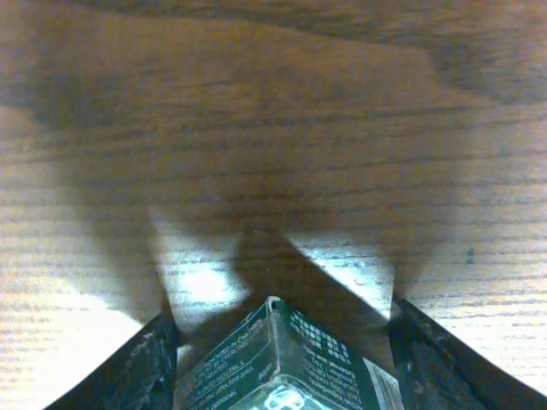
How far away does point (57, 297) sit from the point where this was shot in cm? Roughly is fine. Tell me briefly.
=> The camera sees point (57, 297) at a depth of 9 cm.
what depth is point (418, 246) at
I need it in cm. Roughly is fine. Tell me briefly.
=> The camera depth at point (418, 246) is 9 cm.
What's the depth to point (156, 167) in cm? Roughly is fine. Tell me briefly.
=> Point (156, 167) is at a depth of 8 cm.
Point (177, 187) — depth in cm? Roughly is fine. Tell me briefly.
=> Looking through the camera, point (177, 187) is about 8 cm away.
